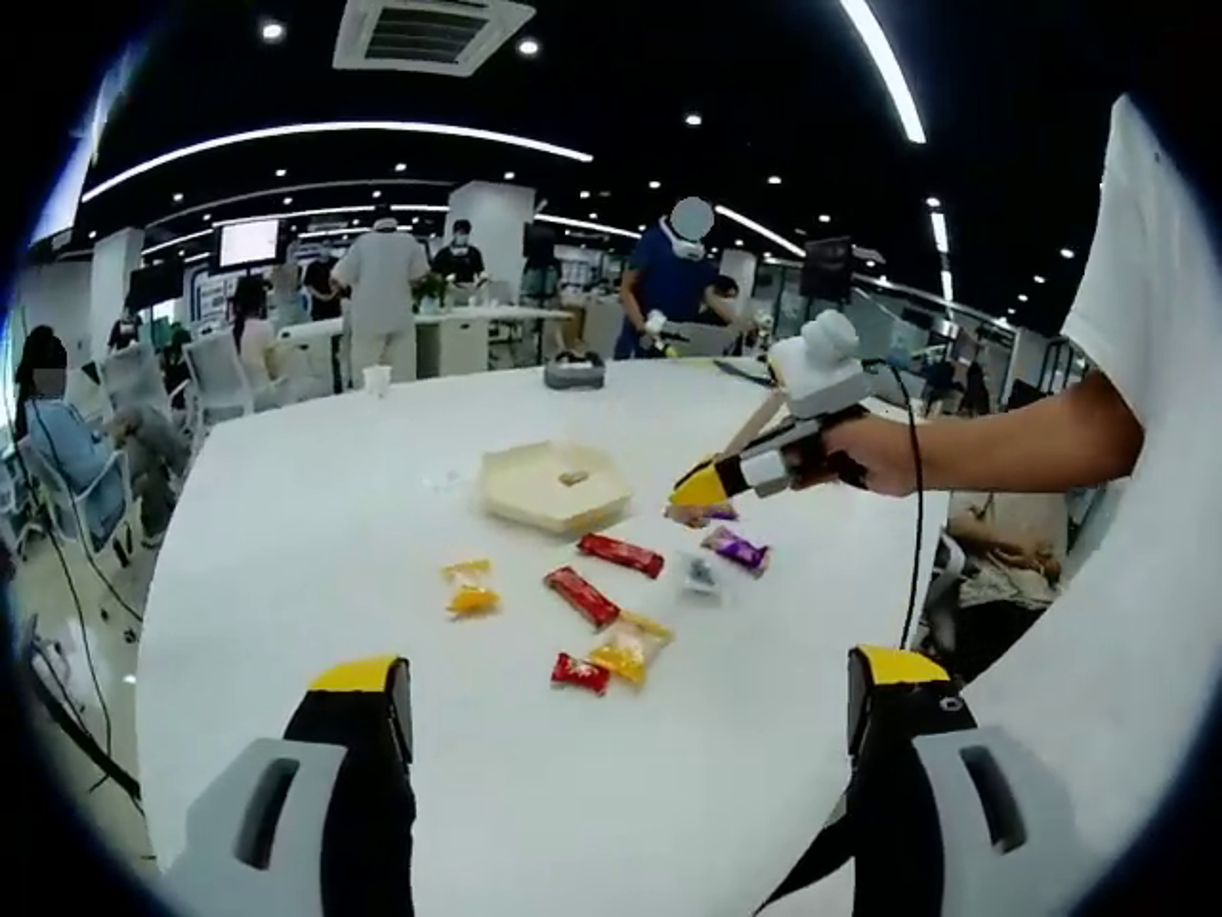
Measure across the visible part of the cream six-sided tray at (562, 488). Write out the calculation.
Real size ~ 20.1 cm
Edge pixels: (480, 487), (627, 487)
Size in pixels = 627 - 480 = 147 px
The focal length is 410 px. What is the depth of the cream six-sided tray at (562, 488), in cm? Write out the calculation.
Depth = focal length * real size / size in pixels = 410 * 20.1 / 147 = 56.1 cm
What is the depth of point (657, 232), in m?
1.552
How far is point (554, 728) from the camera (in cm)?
24.8
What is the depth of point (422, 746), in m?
0.211
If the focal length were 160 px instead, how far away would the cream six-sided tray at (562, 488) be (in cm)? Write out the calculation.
Depth = focal length * real size / size in pixels = 160 * 20.1 / 147 = 21.9 cm
